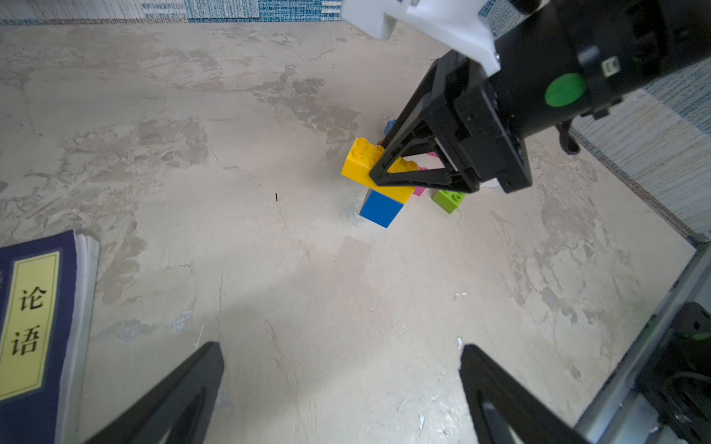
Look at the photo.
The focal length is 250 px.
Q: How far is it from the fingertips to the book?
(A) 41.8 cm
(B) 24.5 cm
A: (B)
